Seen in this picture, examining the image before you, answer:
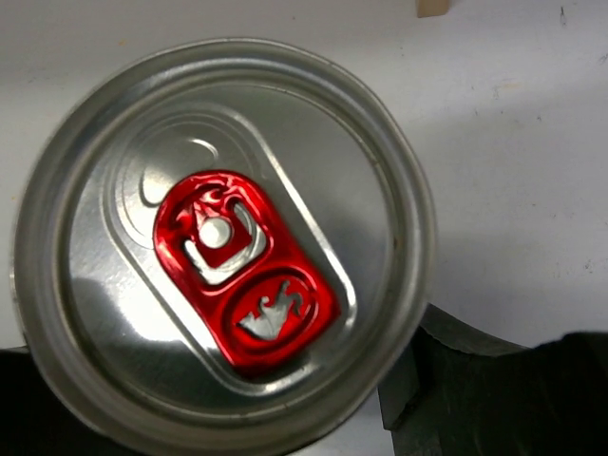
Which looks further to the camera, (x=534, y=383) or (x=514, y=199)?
(x=514, y=199)

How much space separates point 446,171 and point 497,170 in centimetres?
2.3

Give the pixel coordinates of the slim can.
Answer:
[218,247]

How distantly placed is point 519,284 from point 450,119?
83 millimetres

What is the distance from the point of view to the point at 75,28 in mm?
225

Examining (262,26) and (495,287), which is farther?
(262,26)

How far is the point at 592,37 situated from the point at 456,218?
11.1 centimetres

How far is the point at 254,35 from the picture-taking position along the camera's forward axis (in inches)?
8.08

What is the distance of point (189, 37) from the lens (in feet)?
0.693

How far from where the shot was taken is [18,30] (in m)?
0.230

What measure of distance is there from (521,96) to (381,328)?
171 millimetres

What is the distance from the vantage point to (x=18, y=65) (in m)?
0.226

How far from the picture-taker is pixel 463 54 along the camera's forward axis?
186 mm

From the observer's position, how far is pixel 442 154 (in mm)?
178

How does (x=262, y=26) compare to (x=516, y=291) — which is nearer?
(x=516, y=291)

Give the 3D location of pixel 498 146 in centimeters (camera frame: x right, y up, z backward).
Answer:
(8.8, 3.7, -17.5)

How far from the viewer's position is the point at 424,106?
18.4 cm

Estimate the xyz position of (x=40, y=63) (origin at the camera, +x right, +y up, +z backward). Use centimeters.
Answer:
(-16.4, 9.9, -22.4)
